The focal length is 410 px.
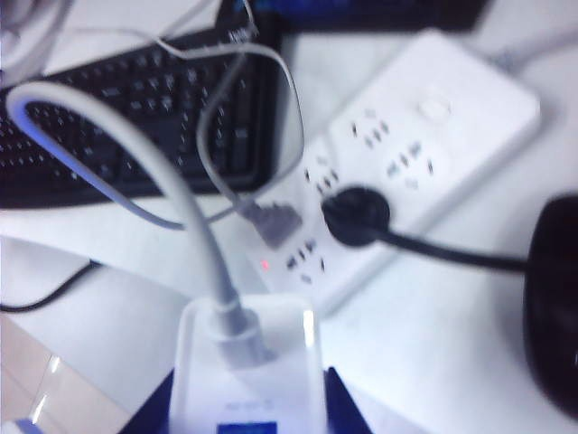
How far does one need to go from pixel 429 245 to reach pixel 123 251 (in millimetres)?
286

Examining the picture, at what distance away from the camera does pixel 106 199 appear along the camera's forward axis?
39.6 cm

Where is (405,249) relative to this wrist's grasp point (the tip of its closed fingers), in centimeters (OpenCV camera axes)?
(6.9, -1.9, 12.6)

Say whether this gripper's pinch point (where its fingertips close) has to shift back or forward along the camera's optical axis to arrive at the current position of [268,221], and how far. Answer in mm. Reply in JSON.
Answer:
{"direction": "forward", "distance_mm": 163}

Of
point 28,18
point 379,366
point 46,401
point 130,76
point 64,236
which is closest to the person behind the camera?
point 379,366

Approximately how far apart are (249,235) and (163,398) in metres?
0.204

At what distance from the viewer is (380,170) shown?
24.7 centimetres

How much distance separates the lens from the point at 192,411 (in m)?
0.083

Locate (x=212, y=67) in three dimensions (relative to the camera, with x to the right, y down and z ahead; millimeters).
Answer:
(-66, -119, 332)

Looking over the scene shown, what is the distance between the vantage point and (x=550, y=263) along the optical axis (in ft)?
0.643

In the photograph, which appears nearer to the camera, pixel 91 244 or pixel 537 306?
pixel 537 306

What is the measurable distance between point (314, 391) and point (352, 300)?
0.182 m

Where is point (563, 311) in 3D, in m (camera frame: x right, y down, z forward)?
(0.119, 0.043, 0.183)

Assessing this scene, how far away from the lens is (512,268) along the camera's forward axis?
8.45 inches

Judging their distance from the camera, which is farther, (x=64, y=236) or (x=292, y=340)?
(x=64, y=236)

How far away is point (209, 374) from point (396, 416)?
0.633ft

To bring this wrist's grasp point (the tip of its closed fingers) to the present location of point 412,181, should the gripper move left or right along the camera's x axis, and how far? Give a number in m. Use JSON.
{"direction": "right", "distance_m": 0.077}

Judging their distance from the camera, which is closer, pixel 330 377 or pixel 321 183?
pixel 330 377

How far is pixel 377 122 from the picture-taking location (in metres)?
0.255

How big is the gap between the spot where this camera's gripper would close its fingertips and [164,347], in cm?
32.7

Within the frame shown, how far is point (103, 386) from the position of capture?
1.358ft

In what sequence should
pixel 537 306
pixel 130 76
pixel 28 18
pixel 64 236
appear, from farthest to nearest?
pixel 28 18
pixel 64 236
pixel 130 76
pixel 537 306

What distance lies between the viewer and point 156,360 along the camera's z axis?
1.276 ft

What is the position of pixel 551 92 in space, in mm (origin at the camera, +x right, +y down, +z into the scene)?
(146, -70, 233)

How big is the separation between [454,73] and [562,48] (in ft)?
0.206

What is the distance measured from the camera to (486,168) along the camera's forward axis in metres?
0.225

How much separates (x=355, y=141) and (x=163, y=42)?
21.1 centimetres
